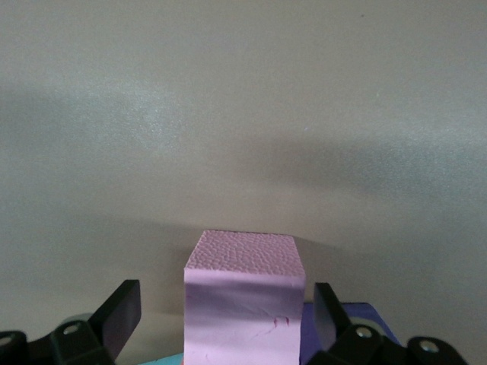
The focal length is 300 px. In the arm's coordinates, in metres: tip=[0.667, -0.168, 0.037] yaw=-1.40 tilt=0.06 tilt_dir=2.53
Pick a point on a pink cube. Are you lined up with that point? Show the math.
Pink cube: pixel (242, 305)
Where the gripper would land: (227, 297)
Error right in the picture ~ 0.009 m
Error up in the picture ~ 0.007 m (measured parallel to the ground, though from here the point appears below the landing spot)
Picture right, in the arm's axes = (cos(yaw), sin(yaw)) = (cos(-1.40), sin(-1.40)) = (0.170, -0.985)
Picture up, in the arm's axes = (-sin(yaw), cos(yaw)) = (0.985, 0.170)
Move = error right * picture right + error up * picture up = 0.009 * (0.170, -0.985) + 0.007 * (0.985, 0.170) = (0.008, -0.008) m
New position = tip + move = (0.667, -0.168) + (0.008, -0.008) = (0.675, -0.176) m
Length of the move = sqrt(0.008**2 + (-0.008)**2) = 0.011 m
Lined up (within 0.02 m)? 0.011 < 0.02, so yes
